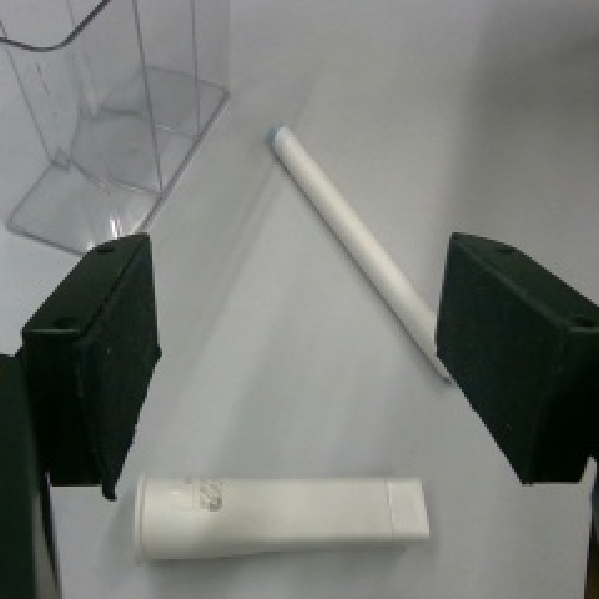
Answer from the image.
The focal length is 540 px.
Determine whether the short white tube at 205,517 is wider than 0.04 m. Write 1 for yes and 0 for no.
0
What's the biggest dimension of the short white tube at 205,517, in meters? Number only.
0.087
